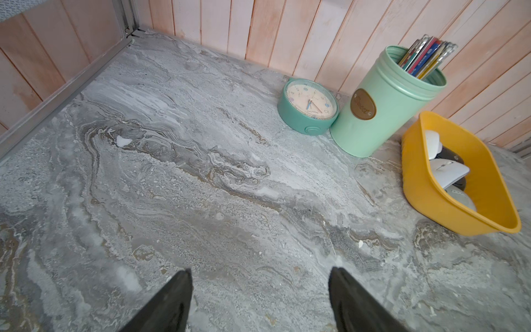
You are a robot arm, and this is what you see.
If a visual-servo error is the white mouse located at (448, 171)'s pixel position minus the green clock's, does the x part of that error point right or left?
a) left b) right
b

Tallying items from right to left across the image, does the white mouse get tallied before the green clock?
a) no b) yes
b

